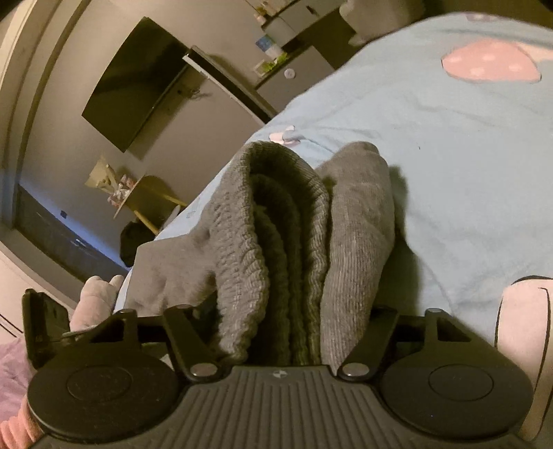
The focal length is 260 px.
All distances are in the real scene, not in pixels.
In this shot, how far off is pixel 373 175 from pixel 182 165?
2.11 meters

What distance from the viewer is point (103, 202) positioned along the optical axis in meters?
2.09

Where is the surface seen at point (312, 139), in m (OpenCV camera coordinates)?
(0.040, -0.123, 0.319)

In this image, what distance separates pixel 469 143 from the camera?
13.7 centimetres

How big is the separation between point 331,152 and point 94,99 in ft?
7.22

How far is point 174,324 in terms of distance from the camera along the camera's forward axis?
0.08 m

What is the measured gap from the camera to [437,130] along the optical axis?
0.547ft

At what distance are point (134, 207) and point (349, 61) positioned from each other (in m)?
2.08

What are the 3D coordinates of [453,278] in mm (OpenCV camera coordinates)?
(86, 22, 107)

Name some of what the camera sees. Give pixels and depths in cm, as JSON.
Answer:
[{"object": "plush toy", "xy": [97, 297], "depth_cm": 73.8}, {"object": "wall screen", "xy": [138, 86], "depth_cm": 147.3}]

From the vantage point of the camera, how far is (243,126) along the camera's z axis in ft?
5.80

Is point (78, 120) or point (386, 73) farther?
point (78, 120)

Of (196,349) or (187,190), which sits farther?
(187,190)

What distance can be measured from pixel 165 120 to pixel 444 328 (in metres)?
2.12

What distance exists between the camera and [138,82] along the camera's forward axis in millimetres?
1451

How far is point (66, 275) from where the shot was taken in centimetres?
229.6

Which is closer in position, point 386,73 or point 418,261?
point 418,261

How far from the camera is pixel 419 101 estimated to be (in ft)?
0.66
